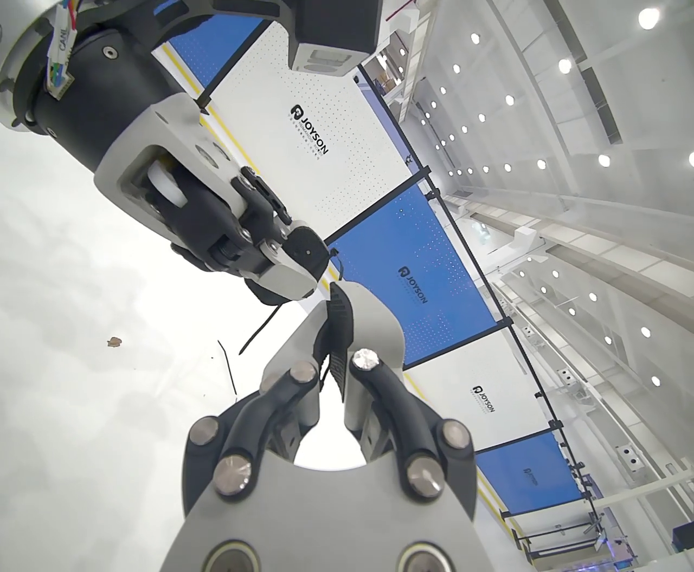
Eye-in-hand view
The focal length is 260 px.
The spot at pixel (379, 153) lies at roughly 1777 mm from the camera.
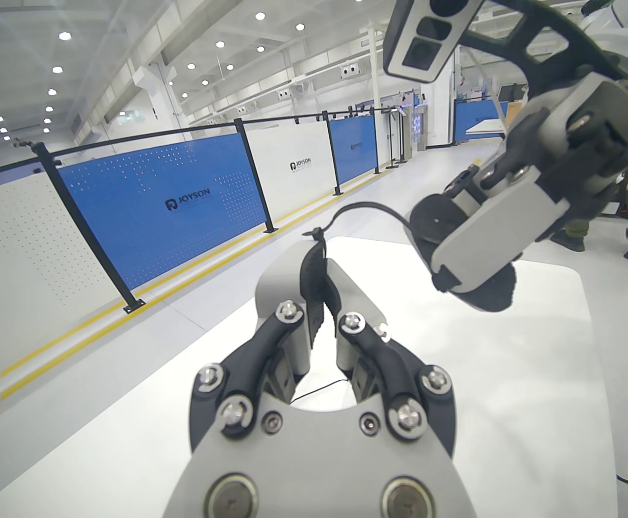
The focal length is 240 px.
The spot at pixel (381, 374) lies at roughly 69 mm from the camera.
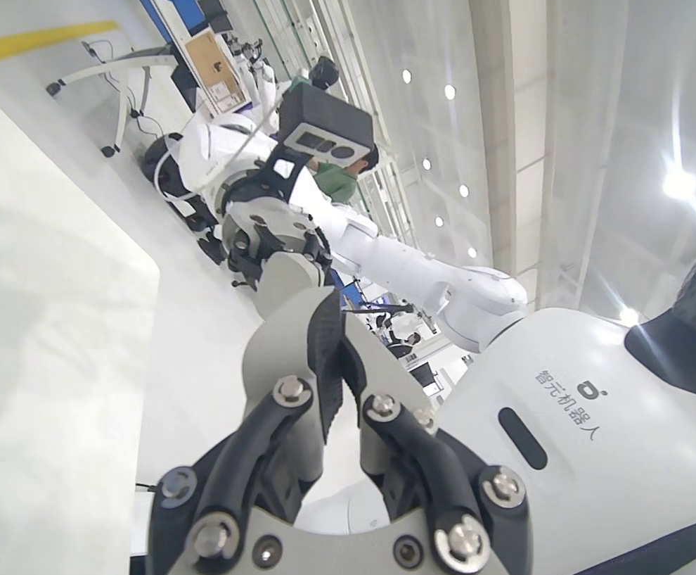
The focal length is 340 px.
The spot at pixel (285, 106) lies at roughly 244 mm from the camera.
